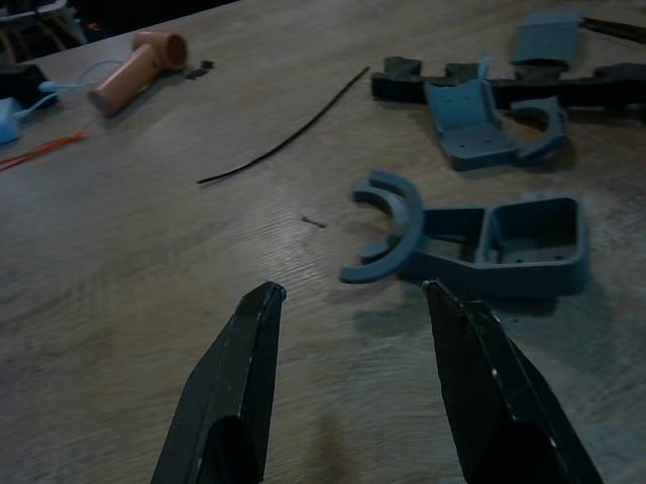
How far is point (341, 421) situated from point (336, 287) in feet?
0.225

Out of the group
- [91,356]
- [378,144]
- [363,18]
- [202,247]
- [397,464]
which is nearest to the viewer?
[397,464]

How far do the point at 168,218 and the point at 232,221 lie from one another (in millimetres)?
47

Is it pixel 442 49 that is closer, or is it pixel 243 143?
pixel 243 143

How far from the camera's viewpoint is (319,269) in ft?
0.746

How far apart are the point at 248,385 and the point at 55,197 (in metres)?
0.311

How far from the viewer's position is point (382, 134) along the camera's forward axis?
0.305 meters

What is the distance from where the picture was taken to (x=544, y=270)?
0.564 ft

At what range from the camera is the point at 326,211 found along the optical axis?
0.846 ft

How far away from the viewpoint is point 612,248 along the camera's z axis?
20.8cm

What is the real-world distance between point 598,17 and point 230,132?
0.340 m

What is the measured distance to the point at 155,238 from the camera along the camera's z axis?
263 millimetres

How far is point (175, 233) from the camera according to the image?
0.263 m

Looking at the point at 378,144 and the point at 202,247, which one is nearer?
the point at 202,247

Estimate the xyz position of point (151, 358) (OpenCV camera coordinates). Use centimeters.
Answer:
(-8.8, 5.8, 20.5)

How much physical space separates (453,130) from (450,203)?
0.066m

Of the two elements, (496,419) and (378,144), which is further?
(378,144)

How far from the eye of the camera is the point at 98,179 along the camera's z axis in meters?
0.316

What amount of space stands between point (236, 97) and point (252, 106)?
0.027 meters

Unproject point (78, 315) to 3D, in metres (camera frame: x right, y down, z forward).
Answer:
(-0.141, 0.041, 0.231)

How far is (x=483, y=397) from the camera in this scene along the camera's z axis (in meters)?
0.074

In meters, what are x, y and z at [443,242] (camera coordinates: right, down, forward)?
(0.062, 0.000, 0.218)

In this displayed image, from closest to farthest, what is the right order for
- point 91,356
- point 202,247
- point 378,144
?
point 91,356 < point 202,247 < point 378,144
